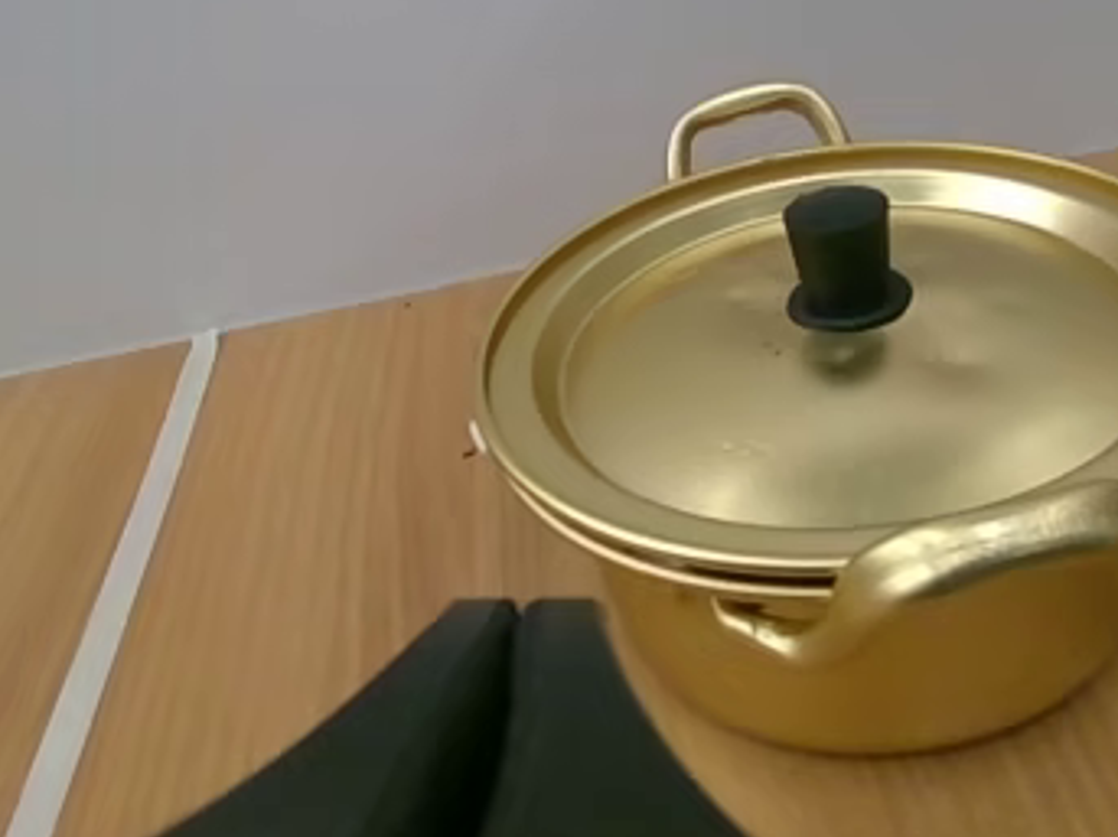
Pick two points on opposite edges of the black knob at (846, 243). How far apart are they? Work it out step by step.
Physical size ≈ 3.1 cm
Endpoints: (842, 186), (852, 329)
Size in the image = √((852 - 842)² + (329 - 186)²) = 143 px
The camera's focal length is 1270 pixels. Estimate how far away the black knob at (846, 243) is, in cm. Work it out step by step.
Depth = focal length × physical size / size in the image = 1270 × 3.1 / 143 = 27.5 cm
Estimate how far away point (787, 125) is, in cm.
48.1
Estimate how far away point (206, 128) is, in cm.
45.5
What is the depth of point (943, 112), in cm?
48.5
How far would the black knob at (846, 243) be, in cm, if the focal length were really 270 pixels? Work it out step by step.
Depth = focal length × physical size / size in the image = 270 × 3.1 / 143 = 5.9 cm
